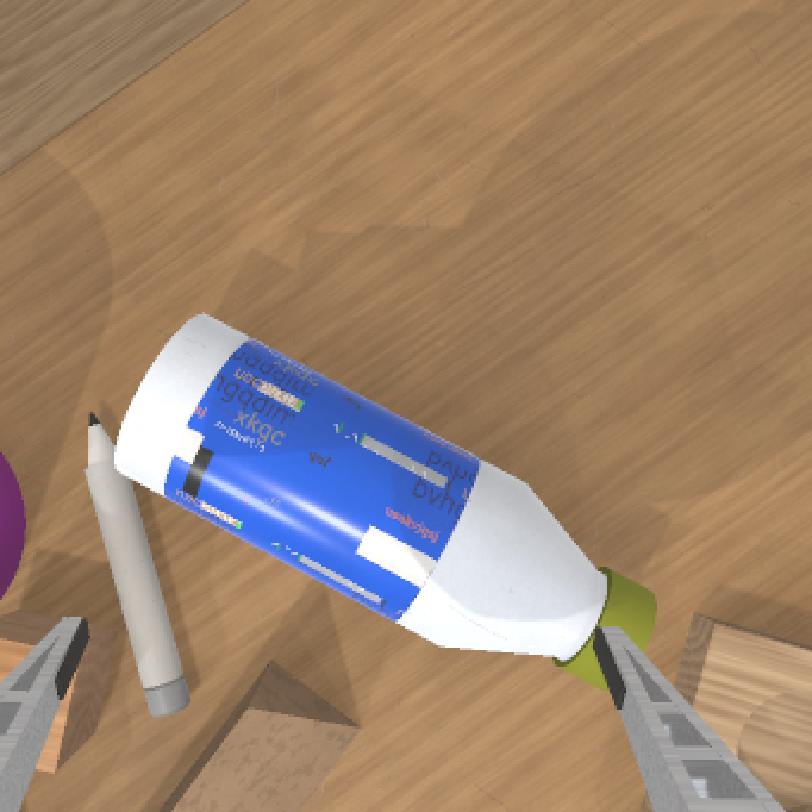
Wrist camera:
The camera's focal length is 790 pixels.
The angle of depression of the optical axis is 85 deg.
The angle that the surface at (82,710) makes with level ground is 90 deg.
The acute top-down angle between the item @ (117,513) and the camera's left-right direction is 74 deg.
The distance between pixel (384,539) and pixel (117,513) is 86 mm.
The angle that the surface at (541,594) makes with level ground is 23 deg.
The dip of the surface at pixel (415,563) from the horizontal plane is 16 deg.
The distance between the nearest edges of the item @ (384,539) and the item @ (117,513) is 8 mm.
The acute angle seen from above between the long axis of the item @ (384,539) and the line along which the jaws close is 27 deg.
